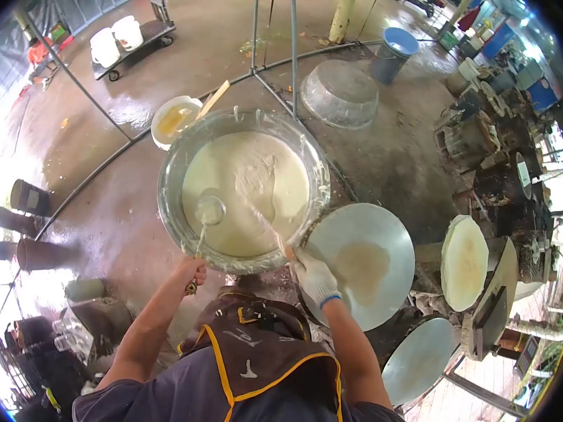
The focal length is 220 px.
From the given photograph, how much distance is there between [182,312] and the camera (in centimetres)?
125.6

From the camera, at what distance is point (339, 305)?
420 mm

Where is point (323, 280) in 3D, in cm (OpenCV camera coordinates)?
(9.2, 14.9, 44.5)

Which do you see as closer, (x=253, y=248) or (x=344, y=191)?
(x=253, y=248)

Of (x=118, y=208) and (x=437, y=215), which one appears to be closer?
(x=118, y=208)

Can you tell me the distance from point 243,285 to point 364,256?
0.832 m

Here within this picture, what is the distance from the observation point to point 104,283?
118.5 cm

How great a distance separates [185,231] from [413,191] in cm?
175.5

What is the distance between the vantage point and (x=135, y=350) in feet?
0.868

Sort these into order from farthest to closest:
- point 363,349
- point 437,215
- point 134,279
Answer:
point 437,215, point 134,279, point 363,349

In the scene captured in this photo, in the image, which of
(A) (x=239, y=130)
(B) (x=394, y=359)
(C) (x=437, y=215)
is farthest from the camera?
(C) (x=437, y=215)

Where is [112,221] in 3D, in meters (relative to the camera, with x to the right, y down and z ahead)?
(-1.288, 0.076, 1.285)

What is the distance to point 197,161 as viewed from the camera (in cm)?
76.7

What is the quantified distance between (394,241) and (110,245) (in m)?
1.774

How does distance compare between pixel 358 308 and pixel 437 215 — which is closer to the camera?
pixel 358 308

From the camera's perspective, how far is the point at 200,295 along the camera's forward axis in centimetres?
122.8

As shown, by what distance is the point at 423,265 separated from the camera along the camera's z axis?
2.763 feet

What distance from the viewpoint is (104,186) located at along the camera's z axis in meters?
1.324

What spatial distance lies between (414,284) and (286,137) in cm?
100.6

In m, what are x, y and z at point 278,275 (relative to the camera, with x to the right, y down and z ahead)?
(-0.015, 0.414, 1.355)

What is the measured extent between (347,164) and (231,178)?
1.127m

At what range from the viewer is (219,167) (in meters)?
0.767

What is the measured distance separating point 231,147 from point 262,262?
44.3 cm
